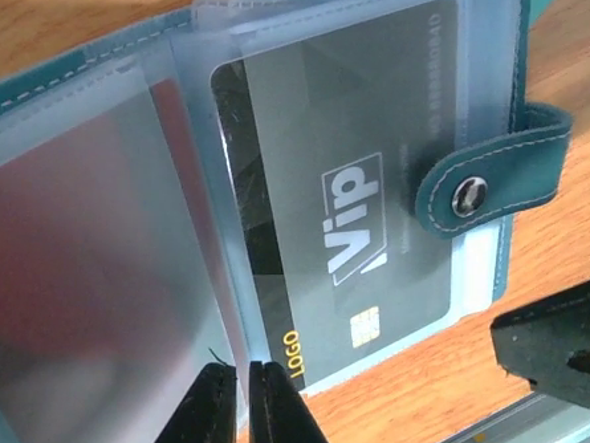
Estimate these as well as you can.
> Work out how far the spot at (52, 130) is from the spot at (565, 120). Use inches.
~4.4 inches
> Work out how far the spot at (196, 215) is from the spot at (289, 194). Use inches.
~0.8 inches
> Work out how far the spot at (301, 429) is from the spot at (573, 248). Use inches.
~5.6 inches
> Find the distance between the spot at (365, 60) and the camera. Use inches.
~3.9 inches
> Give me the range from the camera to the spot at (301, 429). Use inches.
~2.7 inches
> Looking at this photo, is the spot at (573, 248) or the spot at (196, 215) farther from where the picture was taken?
the spot at (573, 248)
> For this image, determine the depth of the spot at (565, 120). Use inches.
~5.0 inches
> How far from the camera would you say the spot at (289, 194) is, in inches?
~4.1 inches
